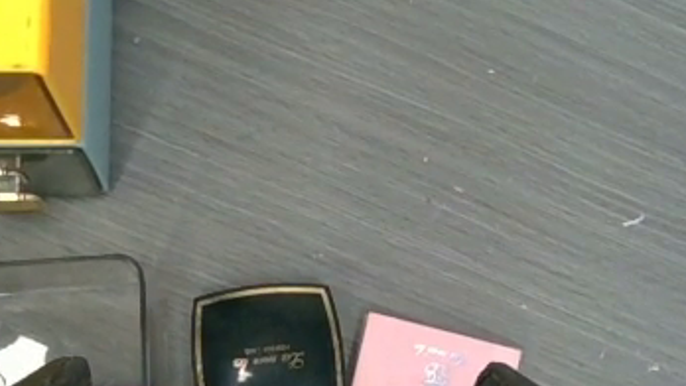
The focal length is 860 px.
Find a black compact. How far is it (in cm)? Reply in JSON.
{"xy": [263, 325], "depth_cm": 37.8}
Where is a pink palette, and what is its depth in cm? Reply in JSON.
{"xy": [420, 363], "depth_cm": 38.8}
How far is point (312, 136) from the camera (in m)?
0.414
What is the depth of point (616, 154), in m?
0.424
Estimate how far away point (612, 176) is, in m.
0.422
